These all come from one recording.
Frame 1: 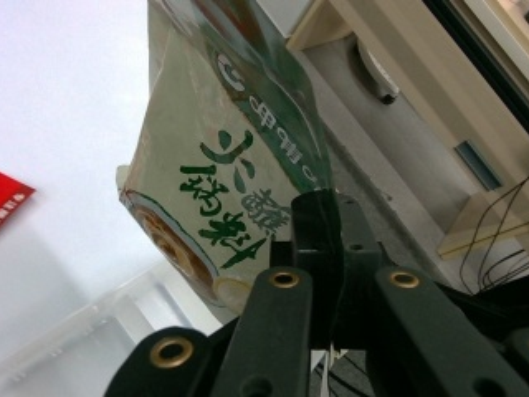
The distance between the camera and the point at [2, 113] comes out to 35.5 cm.
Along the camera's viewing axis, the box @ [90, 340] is 30.7 cm out.
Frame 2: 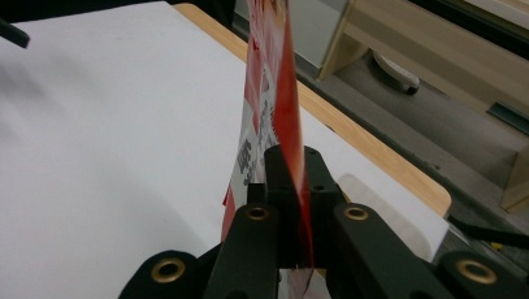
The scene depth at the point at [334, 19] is 148.0 cm.
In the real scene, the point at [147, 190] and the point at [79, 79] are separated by 26.0 cm, point to point.
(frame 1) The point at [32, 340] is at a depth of 29.0 cm.
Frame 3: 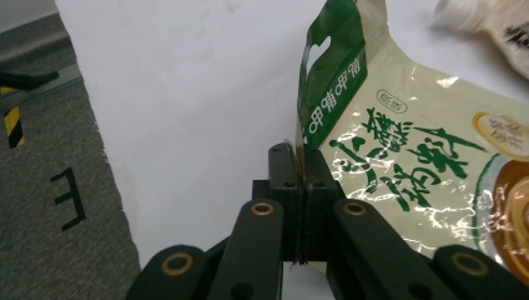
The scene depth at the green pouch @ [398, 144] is 13.7 cm.
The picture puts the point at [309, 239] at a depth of 8.0 cm.
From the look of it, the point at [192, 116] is 16.4 cm from the camera.
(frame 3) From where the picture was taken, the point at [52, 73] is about 105.9 cm away.
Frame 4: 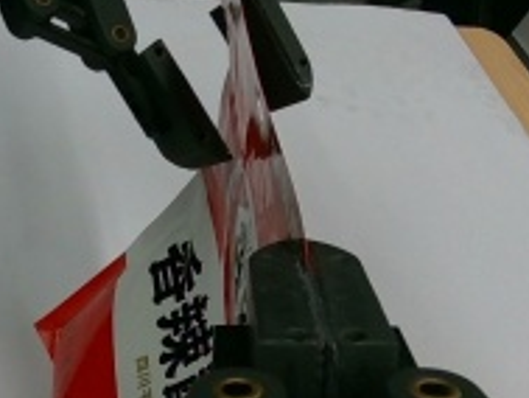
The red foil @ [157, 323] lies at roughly 20.3 cm from the camera.
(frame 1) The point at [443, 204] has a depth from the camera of 171.9 cm.
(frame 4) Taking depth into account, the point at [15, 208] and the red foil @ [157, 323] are 17.1 cm apart.
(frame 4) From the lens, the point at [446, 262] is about 40.4 cm away.
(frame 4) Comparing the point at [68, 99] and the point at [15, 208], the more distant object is the point at [68, 99].
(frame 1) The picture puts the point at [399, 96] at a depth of 195.0 cm.
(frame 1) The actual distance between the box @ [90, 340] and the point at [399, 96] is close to 199.3 cm.
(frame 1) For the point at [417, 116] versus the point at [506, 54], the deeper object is the point at [417, 116].
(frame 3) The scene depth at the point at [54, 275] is 75.6 cm.
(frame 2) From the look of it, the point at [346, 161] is 48.3 cm from the camera.
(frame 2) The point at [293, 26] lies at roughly 165.4 cm from the camera.
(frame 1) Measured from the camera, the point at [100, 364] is 30.3 cm away.
